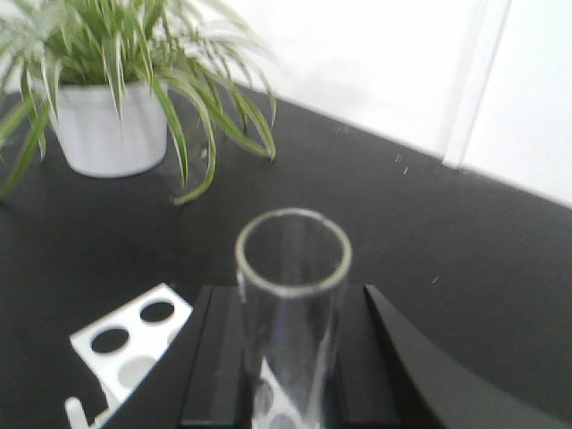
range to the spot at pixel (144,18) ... 51 cm
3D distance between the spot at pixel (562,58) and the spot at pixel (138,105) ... 55 cm
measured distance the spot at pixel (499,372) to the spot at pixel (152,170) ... 50 cm
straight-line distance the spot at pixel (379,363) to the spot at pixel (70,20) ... 53 cm
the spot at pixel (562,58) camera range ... 57 cm
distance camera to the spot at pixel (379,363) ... 9 cm
